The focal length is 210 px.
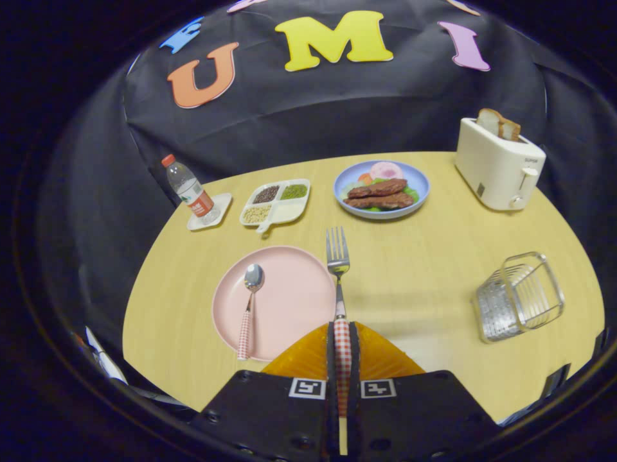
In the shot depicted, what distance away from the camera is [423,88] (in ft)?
1.435

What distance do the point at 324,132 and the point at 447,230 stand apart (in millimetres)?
548

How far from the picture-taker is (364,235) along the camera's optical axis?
1.187ft

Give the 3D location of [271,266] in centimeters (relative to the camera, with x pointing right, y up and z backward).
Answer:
(-6.6, -7.1, -35.7)

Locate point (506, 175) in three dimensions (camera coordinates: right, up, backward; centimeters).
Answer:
(34.3, 12.1, -22.5)

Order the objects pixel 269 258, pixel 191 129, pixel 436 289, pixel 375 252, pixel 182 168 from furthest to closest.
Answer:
pixel 191 129 > pixel 182 168 > pixel 269 258 > pixel 375 252 > pixel 436 289

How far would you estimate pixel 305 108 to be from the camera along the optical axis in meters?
0.574

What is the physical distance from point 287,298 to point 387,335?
16.2 centimetres

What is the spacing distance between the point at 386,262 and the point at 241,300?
0.252 meters

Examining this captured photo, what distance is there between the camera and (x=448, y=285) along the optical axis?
0.242 metres

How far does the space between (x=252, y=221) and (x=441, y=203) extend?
1.350 ft

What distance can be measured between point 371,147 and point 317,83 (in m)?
0.336

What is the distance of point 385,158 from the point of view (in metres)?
0.545

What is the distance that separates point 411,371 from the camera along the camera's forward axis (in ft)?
0.206

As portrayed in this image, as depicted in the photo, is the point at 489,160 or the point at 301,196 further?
the point at 301,196

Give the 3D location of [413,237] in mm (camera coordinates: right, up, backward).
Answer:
(180, -13, -325)

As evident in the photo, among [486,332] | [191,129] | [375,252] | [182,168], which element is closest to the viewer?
[486,332]

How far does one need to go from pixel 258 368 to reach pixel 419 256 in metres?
0.329

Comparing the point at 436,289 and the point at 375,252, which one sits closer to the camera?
the point at 436,289

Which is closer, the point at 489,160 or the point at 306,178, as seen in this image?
the point at 489,160

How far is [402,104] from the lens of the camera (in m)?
0.507

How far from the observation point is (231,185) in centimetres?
65.7

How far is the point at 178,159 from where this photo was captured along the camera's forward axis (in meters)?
0.737
